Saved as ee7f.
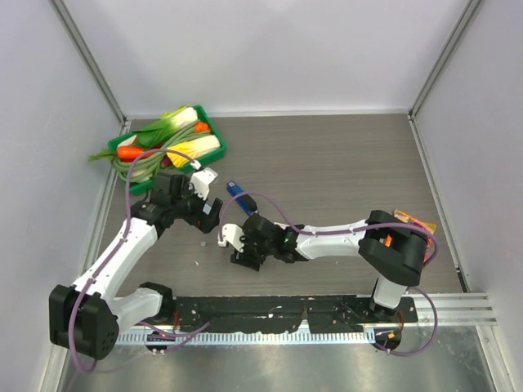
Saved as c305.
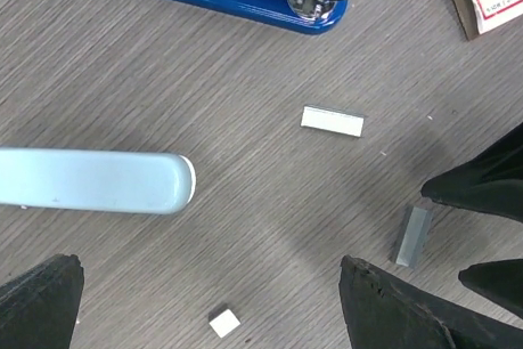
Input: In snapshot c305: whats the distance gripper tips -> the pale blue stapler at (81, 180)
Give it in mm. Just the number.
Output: 88
